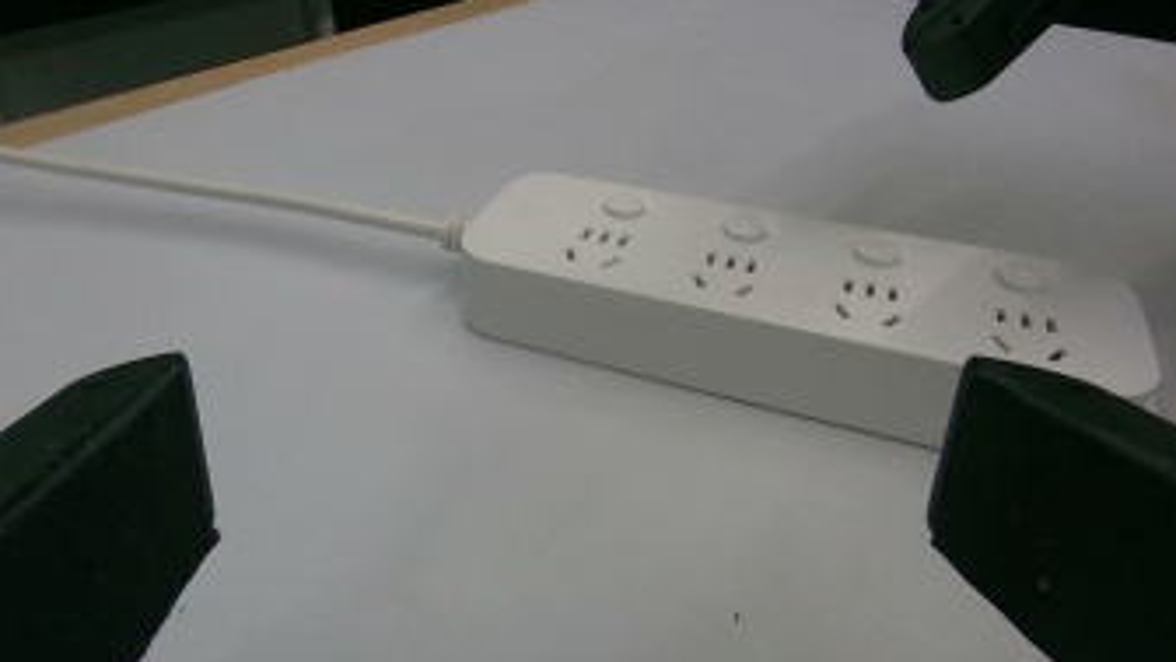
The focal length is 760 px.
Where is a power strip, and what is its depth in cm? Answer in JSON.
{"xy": [817, 320], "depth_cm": 22.2}
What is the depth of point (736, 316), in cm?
22.5
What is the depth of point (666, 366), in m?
0.246
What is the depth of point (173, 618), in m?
0.187
